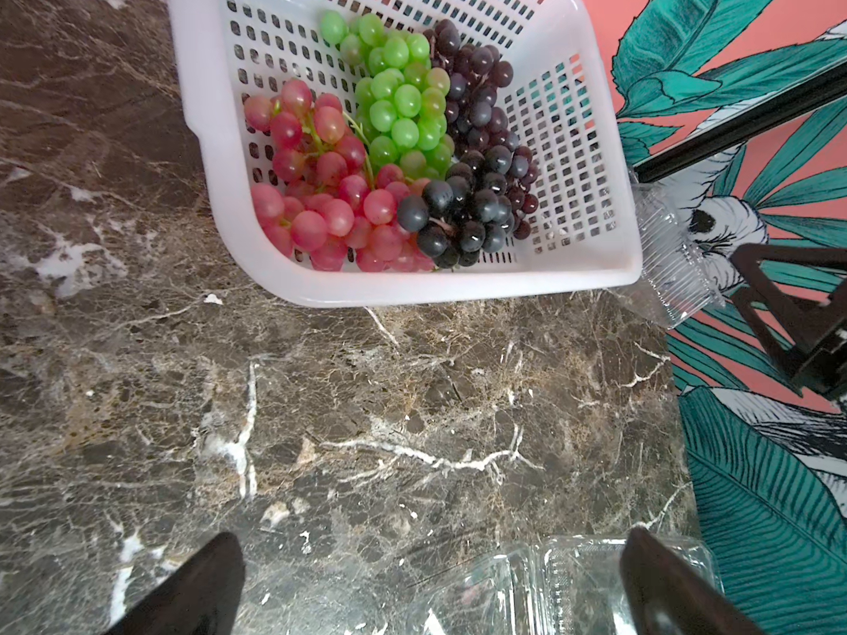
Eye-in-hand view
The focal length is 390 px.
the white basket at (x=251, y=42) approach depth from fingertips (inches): 9.8
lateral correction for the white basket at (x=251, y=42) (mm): 117 left
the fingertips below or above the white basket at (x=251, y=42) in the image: below
